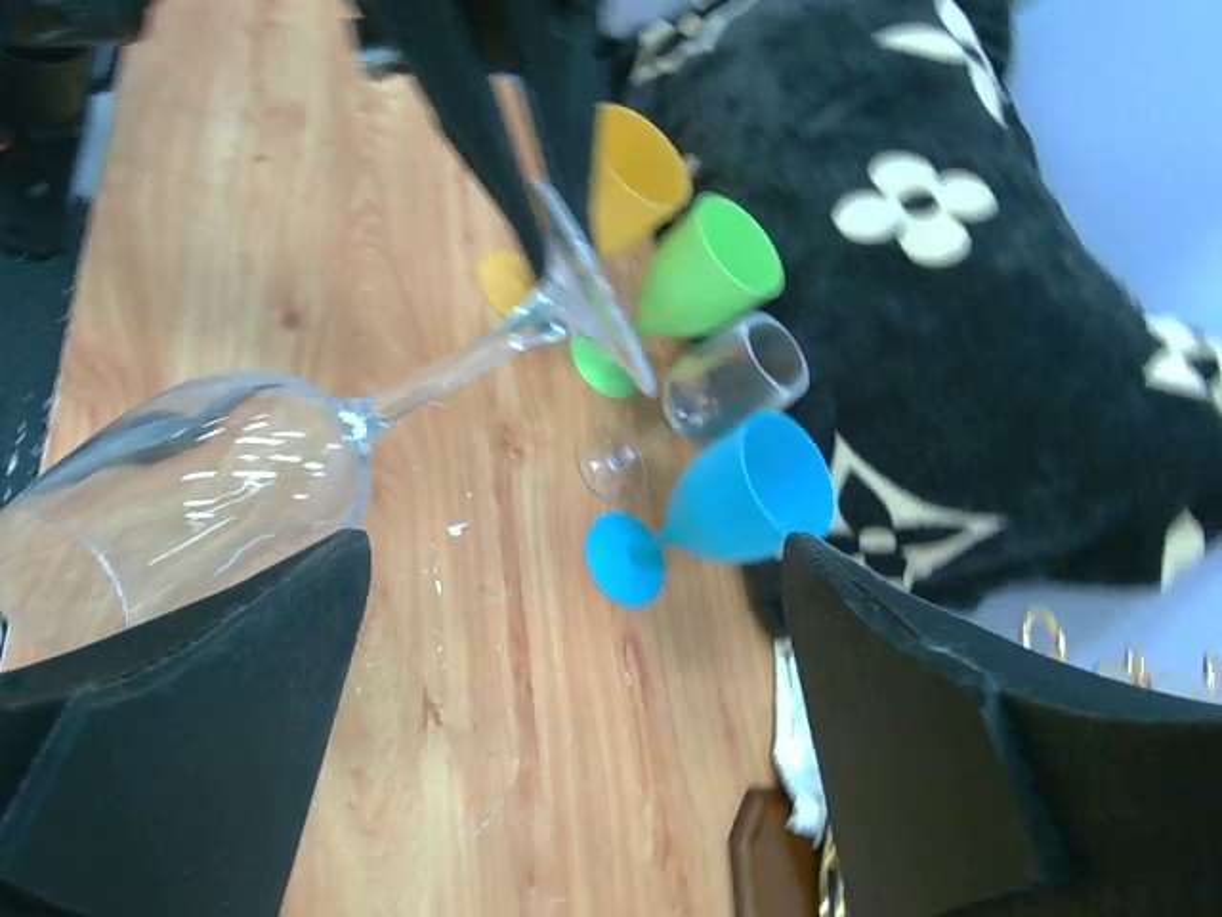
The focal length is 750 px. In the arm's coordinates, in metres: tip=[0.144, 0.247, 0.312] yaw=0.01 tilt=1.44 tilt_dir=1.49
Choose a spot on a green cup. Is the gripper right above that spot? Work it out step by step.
Green cup: pixel (715, 268)
Where the gripper would land: (237, 757)
Gap right in the image ≈ 0.196 m
Gap up in the image ≈ 0.308 m
Image right, in the arm's axes = (cos(yaw), sin(yaw)) = (cos(0.01), sin(0.01)) = (1.000, 0.010)
Image up, in the arm's axes = (-sin(yaw), cos(yaw)) = (-0.010, 1.000)
Move = gap right · image right + gap up · image up = 0.196 · (1.000, 0.010) + 0.308 · (-0.010, 1.000) = (0.193, 0.310) m
Target = tip + move = (0.144, 0.247) + (0.193, 0.310) = (0.337, 0.557) m
Length of the move = √(0.193² + 0.310²) = 0.365 m
Lined up (within 0.02 m)? 0.365 ≥ 0.02, so no
